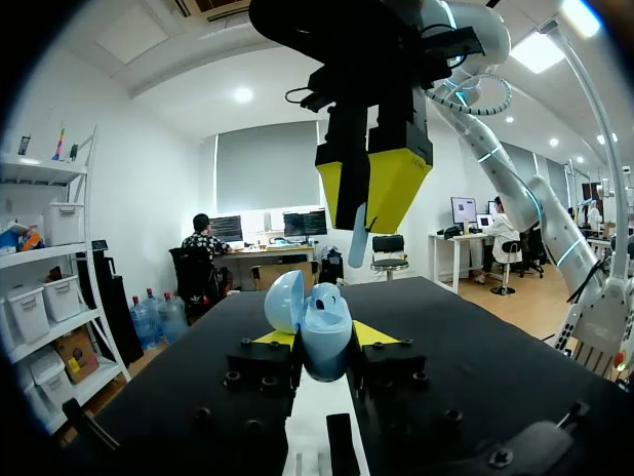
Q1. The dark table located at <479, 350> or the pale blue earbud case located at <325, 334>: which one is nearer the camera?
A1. the pale blue earbud case

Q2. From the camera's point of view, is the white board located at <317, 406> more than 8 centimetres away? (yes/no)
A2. yes

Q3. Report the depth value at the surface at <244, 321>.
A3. 46.4 centimetres

